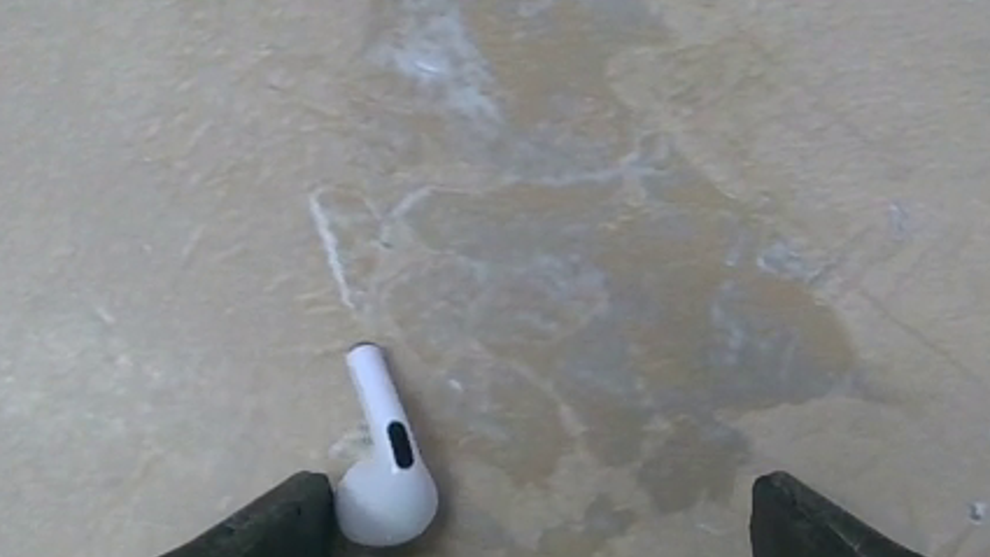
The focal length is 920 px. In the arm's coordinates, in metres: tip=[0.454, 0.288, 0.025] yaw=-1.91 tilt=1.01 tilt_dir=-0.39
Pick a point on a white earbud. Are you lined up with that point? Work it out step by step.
White earbud: at (385, 495)
Going straight down, the gripper lands at: (539, 494)
Gap right in the image ≈ -0.026 m
Gap up in the image ≈ -0.001 m
Image right, in the arm's axes = (cos(yaw), sin(yaw)) = (cos(-1.91), sin(-1.91)) = (-0.333, -0.943)
Image up, in the arm's axes = (-sin(yaw), cos(yaw)) = (0.943, -0.333)
Move = gap right * image right + gap up * image up = -0.026 * (-0.333, -0.943) + (-0.001) * (0.943, -0.333) = (0.008, 0.025) m
Target = tip + move = (0.454, 0.288) + (0.008, 0.025) = (0.462, 0.313) m
Length of the move = sqrt(0.008^2 + 0.025^2) = 0.026 m
Lined up (within 0.02 m)? 0.026 >= 0.02, so no
